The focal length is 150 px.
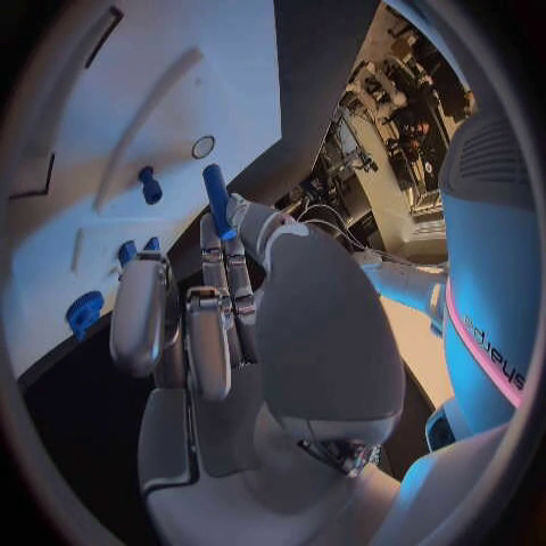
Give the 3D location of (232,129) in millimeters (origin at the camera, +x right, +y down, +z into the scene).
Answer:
(-34, -106, 117)

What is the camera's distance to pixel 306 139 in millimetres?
249

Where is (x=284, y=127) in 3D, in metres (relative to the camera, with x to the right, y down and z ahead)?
(0.021, -0.157, 0.174)

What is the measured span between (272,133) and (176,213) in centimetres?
14.6

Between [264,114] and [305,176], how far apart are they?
0.48 meters

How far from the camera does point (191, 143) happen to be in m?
0.10

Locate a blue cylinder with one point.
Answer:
(217, 199)

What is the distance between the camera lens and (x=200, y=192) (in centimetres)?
17.2

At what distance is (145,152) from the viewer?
69mm

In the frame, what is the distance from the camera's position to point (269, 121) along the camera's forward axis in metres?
0.14

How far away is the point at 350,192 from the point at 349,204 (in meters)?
0.09

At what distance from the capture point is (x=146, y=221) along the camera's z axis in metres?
0.12

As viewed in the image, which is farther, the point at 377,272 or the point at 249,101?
the point at 377,272

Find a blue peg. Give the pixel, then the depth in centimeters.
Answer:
[150,185], 8.2 centimeters

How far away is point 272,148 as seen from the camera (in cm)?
20.5

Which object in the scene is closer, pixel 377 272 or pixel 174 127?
pixel 174 127

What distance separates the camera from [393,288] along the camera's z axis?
1.147 feet

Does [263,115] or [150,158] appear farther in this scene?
[263,115]

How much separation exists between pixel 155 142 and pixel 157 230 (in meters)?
0.11
